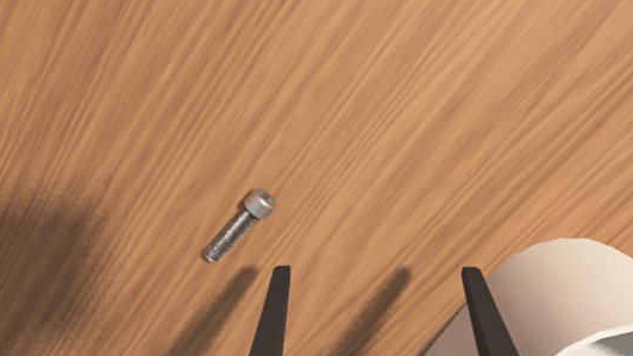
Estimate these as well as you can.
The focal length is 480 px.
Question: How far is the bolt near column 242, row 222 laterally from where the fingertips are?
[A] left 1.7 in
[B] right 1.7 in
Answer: A

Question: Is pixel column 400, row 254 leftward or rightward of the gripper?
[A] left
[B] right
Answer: B

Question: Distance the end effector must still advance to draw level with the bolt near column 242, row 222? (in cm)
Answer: 1.9 cm

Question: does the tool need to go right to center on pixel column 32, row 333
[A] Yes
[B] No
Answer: B

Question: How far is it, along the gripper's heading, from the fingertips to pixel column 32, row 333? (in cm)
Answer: 1.2 cm

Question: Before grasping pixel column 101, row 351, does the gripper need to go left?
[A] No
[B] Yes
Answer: B

